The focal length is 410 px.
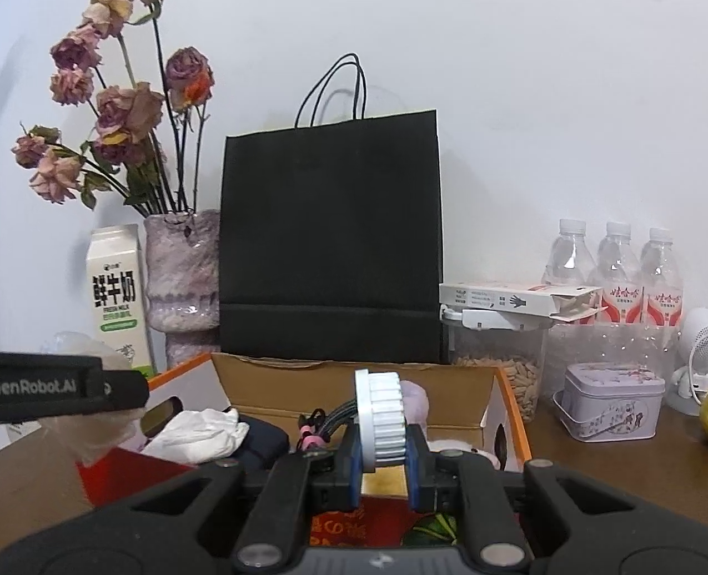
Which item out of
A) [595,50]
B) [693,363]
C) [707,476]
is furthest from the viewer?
[595,50]

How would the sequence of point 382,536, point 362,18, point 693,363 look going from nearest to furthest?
point 382,536
point 693,363
point 362,18

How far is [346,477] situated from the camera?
0.089 m

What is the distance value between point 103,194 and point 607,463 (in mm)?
846

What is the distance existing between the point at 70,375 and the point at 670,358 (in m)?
0.561

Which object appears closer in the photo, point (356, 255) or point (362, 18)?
point (356, 255)

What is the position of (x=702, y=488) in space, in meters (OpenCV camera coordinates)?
(0.299, 0.163, 0.227)

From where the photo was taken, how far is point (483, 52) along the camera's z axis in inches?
18.20

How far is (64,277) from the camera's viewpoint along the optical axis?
70.2 centimetres

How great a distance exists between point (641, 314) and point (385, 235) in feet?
1.026

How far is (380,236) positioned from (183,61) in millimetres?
291

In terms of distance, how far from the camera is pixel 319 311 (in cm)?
43.5

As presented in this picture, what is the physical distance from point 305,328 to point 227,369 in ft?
0.351

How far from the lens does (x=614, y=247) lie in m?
0.430

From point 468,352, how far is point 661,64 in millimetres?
492

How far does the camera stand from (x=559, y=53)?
43.4cm

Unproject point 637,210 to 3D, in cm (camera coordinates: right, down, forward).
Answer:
(35.6, -11.0, 43.2)

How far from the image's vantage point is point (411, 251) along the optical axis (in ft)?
1.304

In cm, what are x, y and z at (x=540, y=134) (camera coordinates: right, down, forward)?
(22.9, -19.9, 45.8)

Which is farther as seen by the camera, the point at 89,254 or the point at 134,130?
the point at 89,254

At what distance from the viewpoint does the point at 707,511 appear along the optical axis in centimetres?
19.6

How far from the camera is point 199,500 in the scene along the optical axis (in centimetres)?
6.7

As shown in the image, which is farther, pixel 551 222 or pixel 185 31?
pixel 185 31
